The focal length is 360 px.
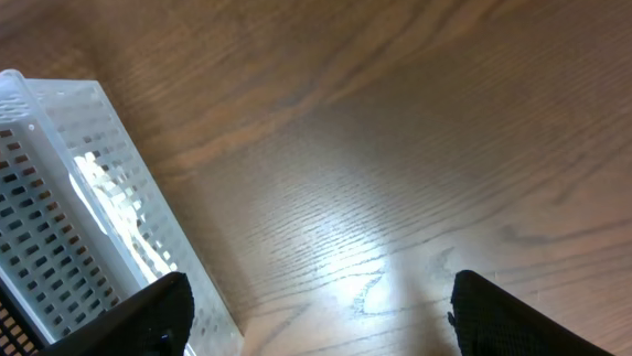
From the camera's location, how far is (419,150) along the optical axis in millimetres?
325

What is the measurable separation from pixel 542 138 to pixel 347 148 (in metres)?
0.17

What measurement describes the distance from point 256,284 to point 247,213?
0.277ft

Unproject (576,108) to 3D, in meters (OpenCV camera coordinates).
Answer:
(0.221, -0.059, 0.300)

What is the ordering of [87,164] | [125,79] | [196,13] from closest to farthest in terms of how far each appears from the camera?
[87,164] < [196,13] < [125,79]

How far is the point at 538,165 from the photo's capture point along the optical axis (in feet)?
1.05

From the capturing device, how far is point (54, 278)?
0.34m

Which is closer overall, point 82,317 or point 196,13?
point 196,13

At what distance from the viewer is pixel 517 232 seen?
1.120 feet

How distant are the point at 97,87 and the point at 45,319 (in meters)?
0.21

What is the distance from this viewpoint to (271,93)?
0.32m

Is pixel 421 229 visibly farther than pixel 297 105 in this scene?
Yes

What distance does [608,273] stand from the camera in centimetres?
34.6

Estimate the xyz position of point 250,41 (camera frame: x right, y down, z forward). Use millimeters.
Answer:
(-57, -119, 307)

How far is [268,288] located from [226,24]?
0.27 m

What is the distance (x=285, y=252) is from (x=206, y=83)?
0.18 meters

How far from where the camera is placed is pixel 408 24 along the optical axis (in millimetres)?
291

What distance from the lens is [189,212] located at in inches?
14.45

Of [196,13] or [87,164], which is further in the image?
[196,13]

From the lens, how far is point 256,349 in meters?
0.42

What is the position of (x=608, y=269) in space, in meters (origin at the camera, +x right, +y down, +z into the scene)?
(0.282, 0.088, 0.345)

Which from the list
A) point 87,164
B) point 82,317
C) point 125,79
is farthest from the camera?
point 82,317

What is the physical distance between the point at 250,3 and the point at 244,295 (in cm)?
29.4
